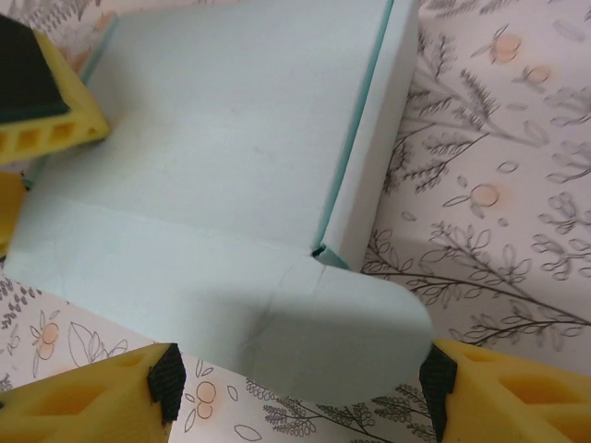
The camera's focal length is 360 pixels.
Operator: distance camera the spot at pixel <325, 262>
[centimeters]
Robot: 10.3 centimeters
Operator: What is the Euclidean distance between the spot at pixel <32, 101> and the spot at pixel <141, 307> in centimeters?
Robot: 7.4 centimeters
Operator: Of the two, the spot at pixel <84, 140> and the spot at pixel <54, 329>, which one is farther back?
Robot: the spot at pixel <54, 329>
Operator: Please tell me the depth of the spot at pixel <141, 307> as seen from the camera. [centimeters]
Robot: 11.9 centimeters
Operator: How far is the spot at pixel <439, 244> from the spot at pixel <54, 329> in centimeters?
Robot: 18.8 centimeters
